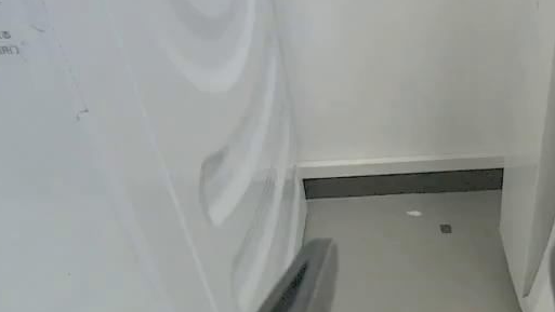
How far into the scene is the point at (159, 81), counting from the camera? About 36.5 centimeters.
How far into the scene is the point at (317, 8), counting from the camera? About 76.9 centimeters.
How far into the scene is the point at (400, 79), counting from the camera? About 79.4 centimeters.
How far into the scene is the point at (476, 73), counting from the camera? About 76.4 centimeters.
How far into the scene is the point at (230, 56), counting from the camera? About 54.0 centimeters.
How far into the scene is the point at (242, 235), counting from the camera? About 51.7 centimeters.
